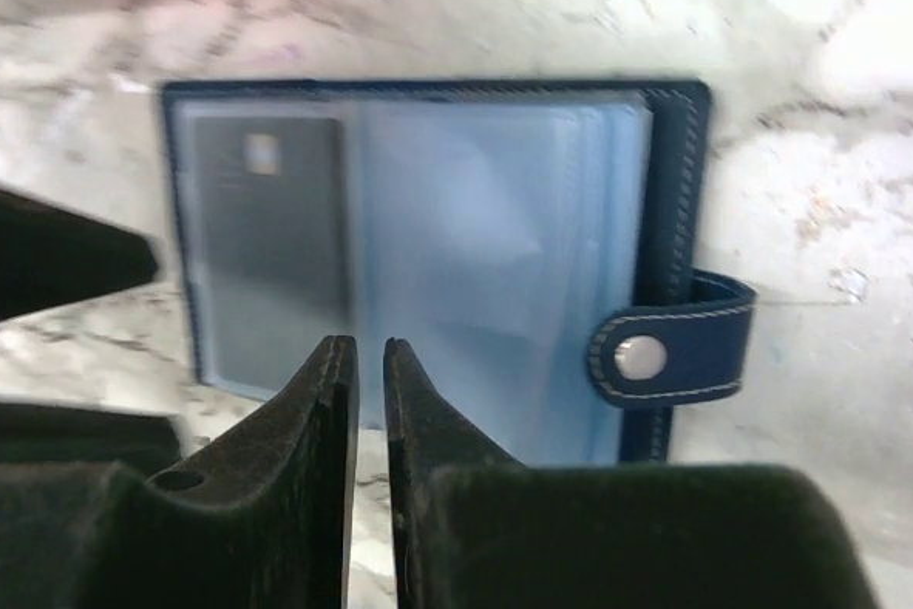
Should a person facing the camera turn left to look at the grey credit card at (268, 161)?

No.

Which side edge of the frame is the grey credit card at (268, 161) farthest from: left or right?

Right.

